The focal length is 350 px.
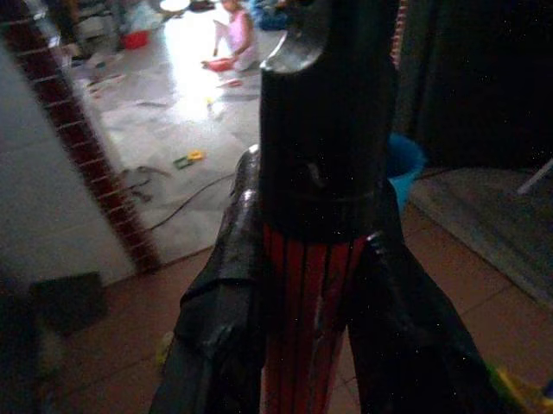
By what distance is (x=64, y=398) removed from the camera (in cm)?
82.3

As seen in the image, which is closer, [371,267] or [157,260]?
[371,267]

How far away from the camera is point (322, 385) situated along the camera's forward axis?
0.303 ft

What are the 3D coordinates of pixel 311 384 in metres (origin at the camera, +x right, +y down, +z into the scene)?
(0.008, 0.046, 0.090)

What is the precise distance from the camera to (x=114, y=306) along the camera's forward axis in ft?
3.229

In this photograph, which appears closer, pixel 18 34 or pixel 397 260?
pixel 397 260

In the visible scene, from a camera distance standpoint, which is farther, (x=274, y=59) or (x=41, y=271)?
(x=41, y=271)

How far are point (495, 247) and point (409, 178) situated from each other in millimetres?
354

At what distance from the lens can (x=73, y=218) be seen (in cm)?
87.6

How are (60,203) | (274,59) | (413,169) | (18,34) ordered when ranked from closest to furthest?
(274,59), (18,34), (60,203), (413,169)

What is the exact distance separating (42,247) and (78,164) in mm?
262

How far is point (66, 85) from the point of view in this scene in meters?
0.692

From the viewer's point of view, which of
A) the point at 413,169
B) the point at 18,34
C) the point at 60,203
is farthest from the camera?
the point at 413,169

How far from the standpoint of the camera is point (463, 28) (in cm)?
99.8

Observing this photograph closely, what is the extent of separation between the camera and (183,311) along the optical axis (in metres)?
0.061

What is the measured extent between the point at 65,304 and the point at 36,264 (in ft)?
0.425

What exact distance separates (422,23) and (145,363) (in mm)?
1171

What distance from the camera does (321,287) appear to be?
0.067 m

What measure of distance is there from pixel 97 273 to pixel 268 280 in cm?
108.2

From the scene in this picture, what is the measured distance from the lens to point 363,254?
2.70 inches

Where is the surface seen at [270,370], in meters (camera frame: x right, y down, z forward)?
(-0.003, 0.043, 0.093)

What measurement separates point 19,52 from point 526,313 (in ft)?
4.061

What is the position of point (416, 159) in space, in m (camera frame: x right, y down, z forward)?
(0.403, -0.137, 1.053)
